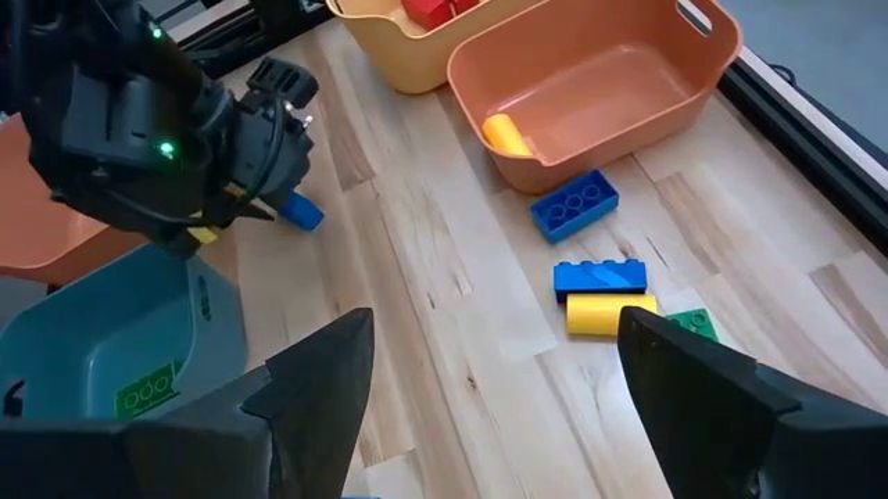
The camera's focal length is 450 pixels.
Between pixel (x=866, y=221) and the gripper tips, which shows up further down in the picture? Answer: The gripper tips.
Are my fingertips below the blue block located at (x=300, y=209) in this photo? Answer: Yes.
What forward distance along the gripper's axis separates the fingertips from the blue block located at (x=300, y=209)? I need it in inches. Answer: Around 12.9 in.
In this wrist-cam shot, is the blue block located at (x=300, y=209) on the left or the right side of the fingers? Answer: Left.
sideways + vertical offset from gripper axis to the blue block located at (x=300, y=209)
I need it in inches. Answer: 6.1 in to the left, 2.3 in down.
